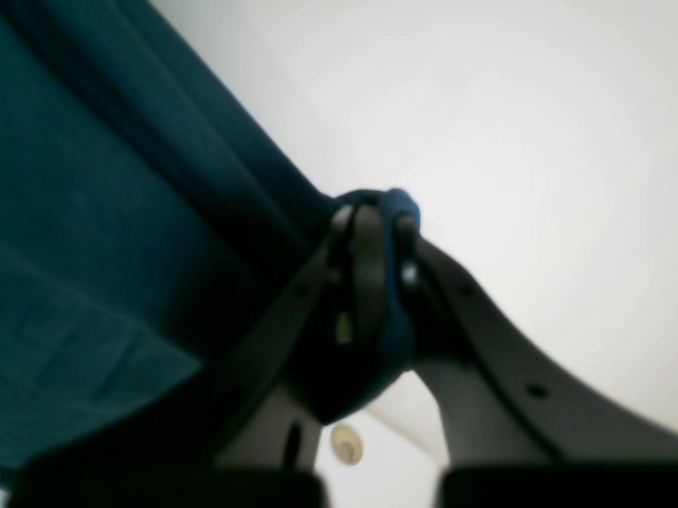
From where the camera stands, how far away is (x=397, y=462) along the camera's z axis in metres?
0.662

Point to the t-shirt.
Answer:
(71, 246)

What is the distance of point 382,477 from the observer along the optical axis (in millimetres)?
662

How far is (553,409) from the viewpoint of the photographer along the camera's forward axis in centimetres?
5.1

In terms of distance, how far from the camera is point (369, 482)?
0.659 meters

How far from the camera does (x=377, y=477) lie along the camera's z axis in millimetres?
659

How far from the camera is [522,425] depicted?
0.050 metres

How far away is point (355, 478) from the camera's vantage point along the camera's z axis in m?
0.660
